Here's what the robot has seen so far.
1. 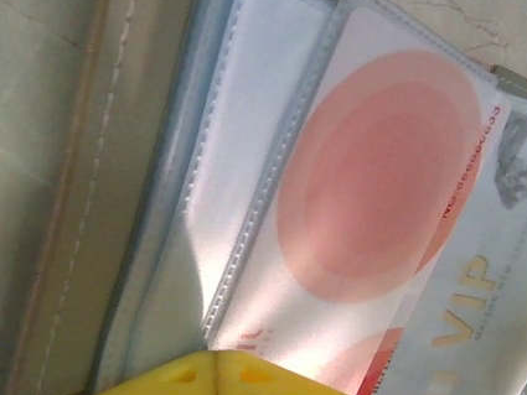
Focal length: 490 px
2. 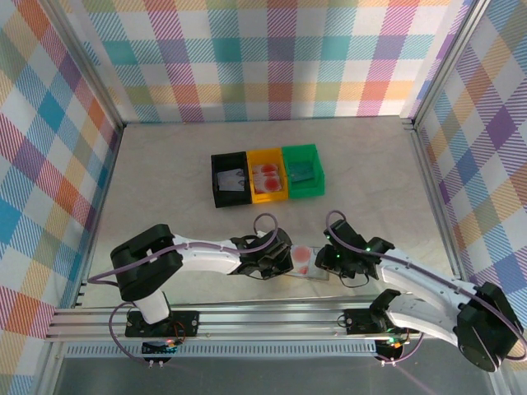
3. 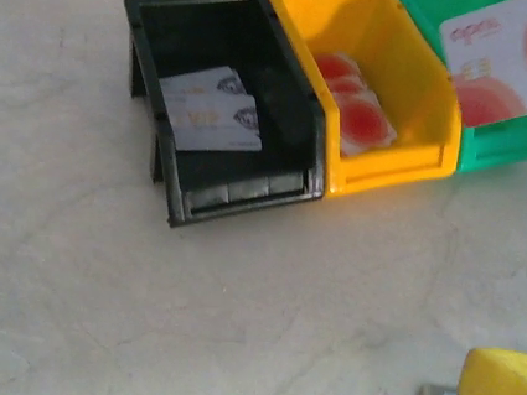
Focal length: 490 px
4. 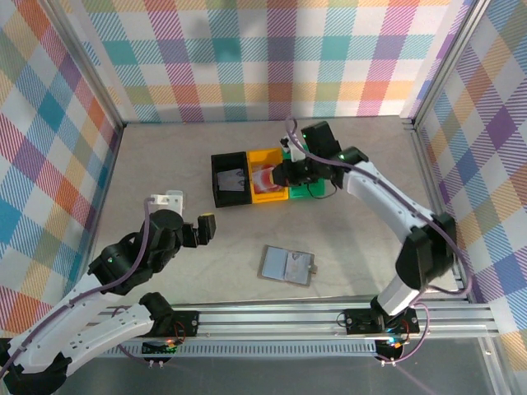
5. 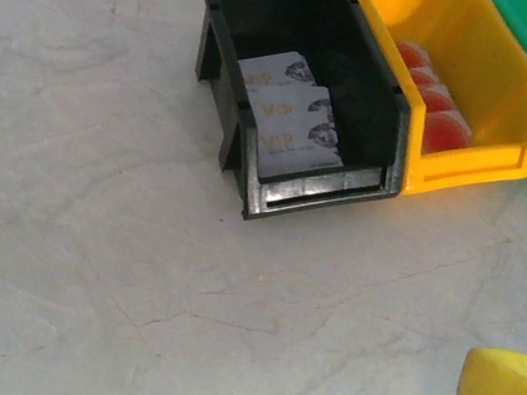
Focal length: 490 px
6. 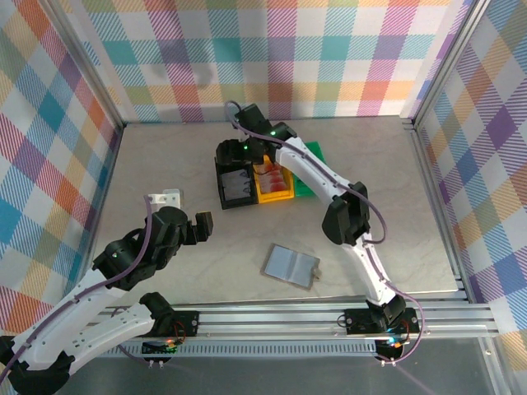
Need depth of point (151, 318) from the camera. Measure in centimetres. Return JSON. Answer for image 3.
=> {"answer_cm": 32.9}
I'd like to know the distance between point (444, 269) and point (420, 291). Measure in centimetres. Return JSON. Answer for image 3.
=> {"answer_cm": 3.1}
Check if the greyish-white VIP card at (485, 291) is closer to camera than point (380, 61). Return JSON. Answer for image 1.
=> {"answer": false}
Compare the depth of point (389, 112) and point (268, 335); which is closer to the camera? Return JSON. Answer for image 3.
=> {"answer": "point (268, 335)"}
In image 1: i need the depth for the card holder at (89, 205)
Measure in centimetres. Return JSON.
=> {"answer_cm": 6.9}
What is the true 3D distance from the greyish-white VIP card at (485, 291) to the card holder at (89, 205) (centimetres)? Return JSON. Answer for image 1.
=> {"answer_cm": 11.0}
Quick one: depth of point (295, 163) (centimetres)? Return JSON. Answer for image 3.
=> {"answer_cm": 39.2}
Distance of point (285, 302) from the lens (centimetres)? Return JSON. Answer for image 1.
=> {"answer_cm": 9.7}
